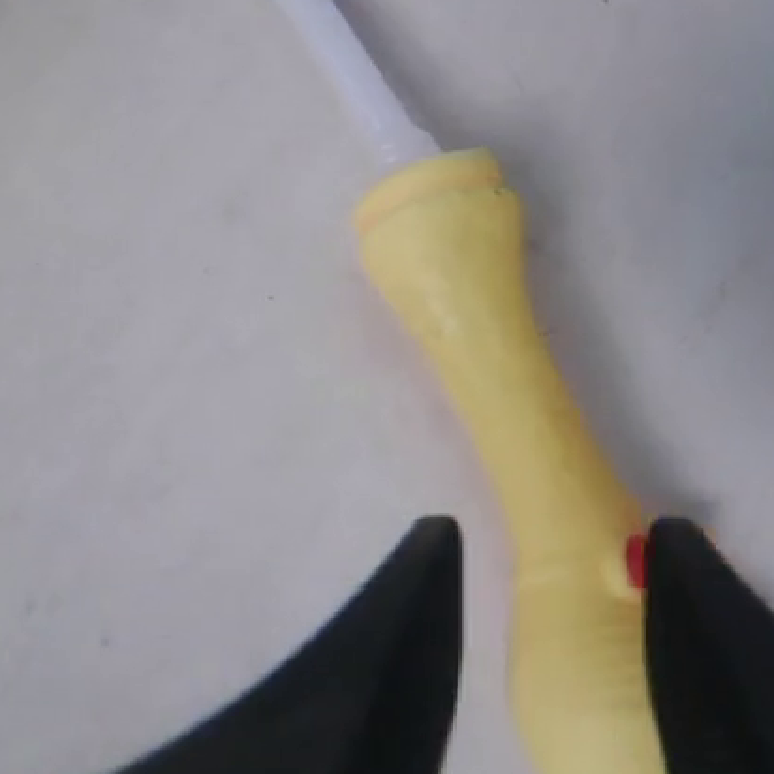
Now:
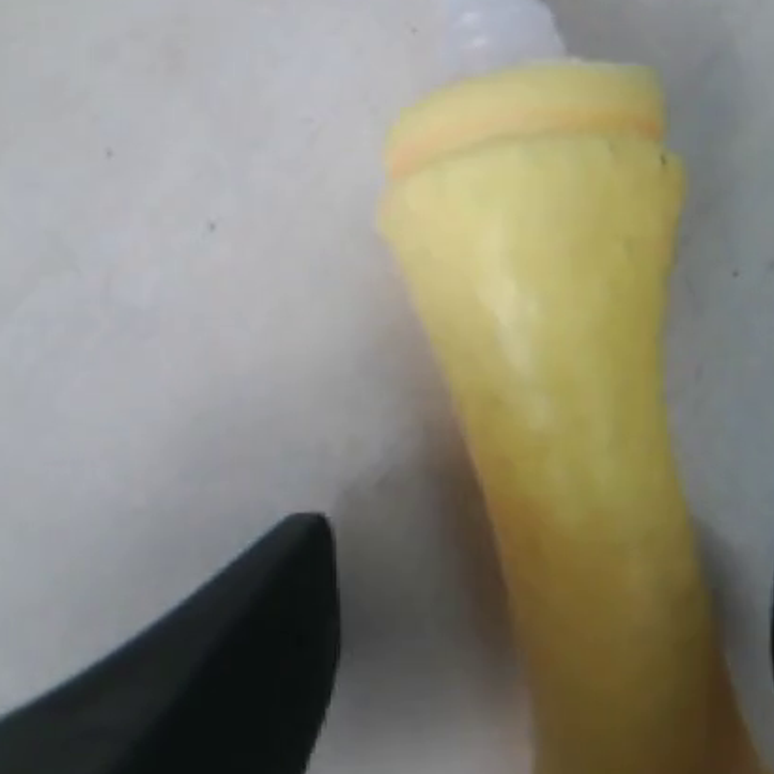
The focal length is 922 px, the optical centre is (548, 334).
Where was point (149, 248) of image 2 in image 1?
[249, 343]
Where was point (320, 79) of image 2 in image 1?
[319, 229]
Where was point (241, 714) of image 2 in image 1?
on the gripper
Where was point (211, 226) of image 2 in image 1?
[278, 323]
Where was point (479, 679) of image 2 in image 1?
[481, 531]
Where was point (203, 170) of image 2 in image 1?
[268, 294]
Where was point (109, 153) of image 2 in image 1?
[216, 298]
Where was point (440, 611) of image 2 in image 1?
[451, 499]
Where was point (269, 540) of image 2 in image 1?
on the gripper
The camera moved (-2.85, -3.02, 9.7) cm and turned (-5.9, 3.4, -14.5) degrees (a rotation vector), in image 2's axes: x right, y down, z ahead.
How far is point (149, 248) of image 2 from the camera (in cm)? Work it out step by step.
Same point in image 1: (249, 343)
Lens distortion: small
Without the rotation = (249, 343) rotated by (5.9, -3.4, 14.5) degrees = (205, 163)
Disparity in y = 163 - 248 = -85 px
Pixels from centre = 163 - 334 = -171 px
Depth = (focal length · move down - pixels from centre · move ahead) / disparity = (922 · (-3.02) - (-171) · 9.7) / (-85) = (-2784.44 - (-1658.7)) / (-85) = -1125.74 / (-85) = 13.2 cm
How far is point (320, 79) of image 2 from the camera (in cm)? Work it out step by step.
Same point in image 1: (319, 229)
Lens distortion: small
Without the rotation = (319, 229) rotated by (5.9, -3.4, 14.5) degrees = (302, 66)
Disparity in x = 302 - 320 = -18 px
Pixels from centre = 302 - 548 = -246 px
Depth = (focal length · move right - pixels from centre · move ahead) / disparity = (922 · (-2.85) - (-246) · 9.7) / (-18) = (-2627.7 - (-2386.2)) / (-18) = -241.5 / (-18) = 13.4 cm
